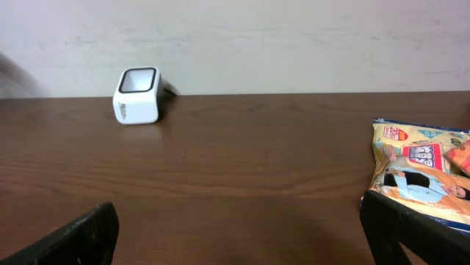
(1) Left/right offset of the snack bag @ (421,143) with respect to the end effector?
Solution: Right by 27.8 cm
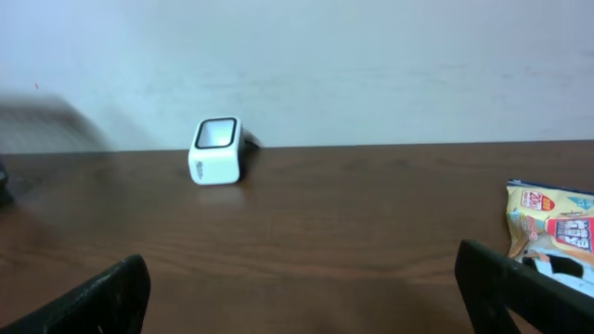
(2) Left/right offset of the snack bag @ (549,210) with respect to the end effector?
Solution: Right by 31.2 cm
